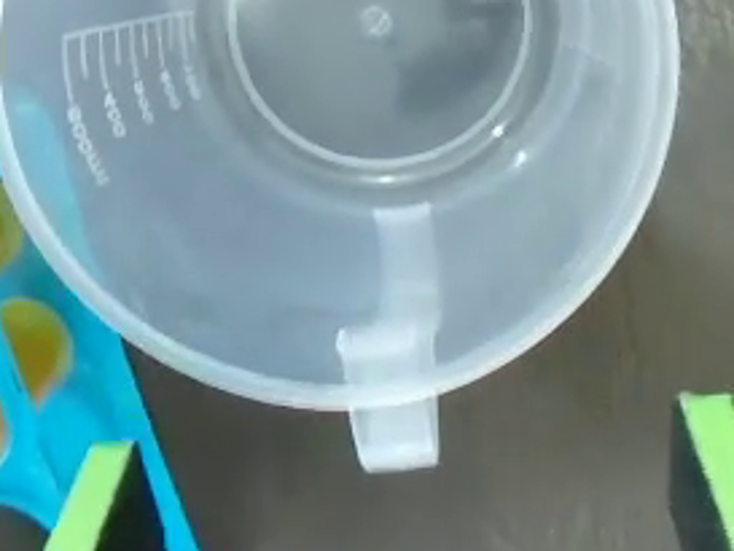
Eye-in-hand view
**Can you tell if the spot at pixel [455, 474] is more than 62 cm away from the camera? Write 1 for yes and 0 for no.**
0

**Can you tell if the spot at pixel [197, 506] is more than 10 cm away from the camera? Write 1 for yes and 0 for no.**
1

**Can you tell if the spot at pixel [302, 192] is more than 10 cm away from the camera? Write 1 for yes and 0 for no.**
1

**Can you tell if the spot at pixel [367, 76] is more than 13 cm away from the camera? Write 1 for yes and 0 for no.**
1

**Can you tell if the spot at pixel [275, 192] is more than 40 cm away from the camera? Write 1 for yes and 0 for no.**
0

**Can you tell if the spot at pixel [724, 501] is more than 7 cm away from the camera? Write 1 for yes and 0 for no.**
1

